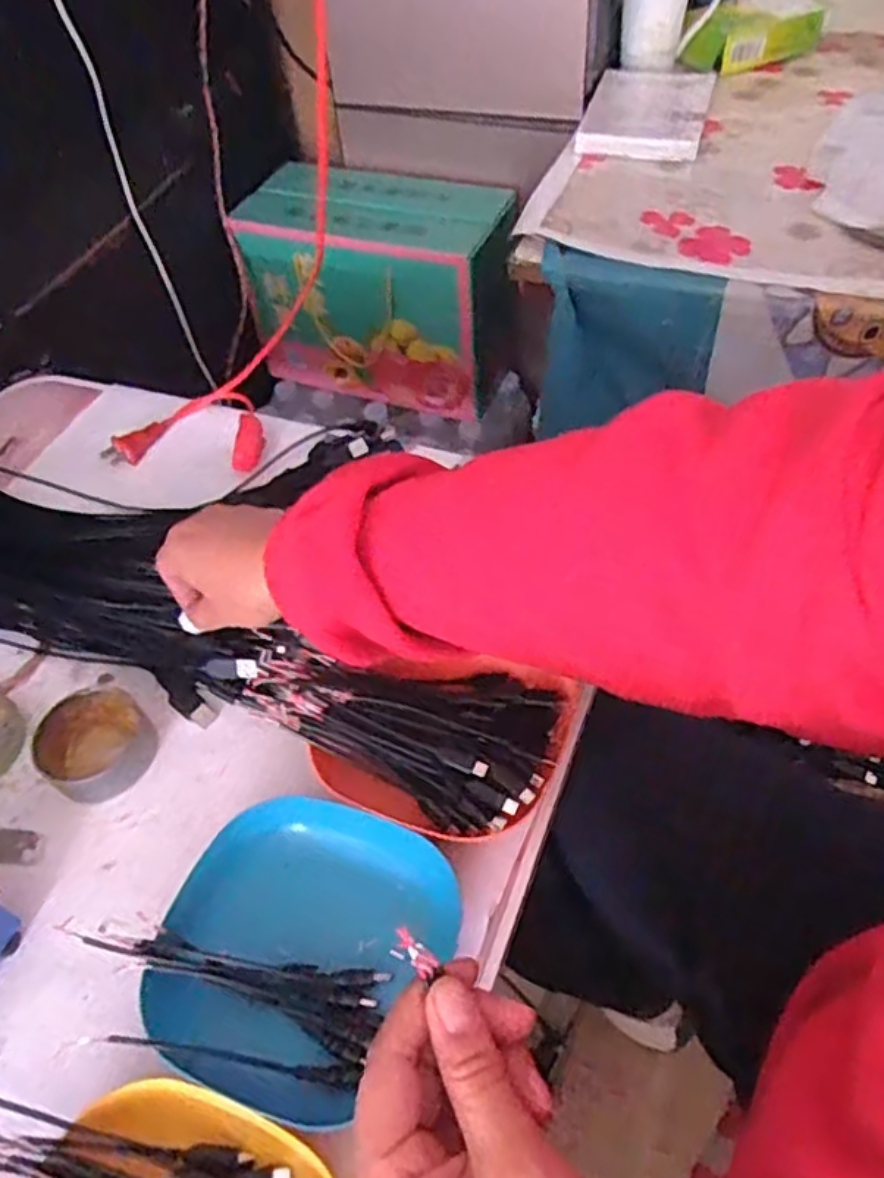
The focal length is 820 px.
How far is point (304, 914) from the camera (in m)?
0.39
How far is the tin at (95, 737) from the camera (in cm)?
49.5
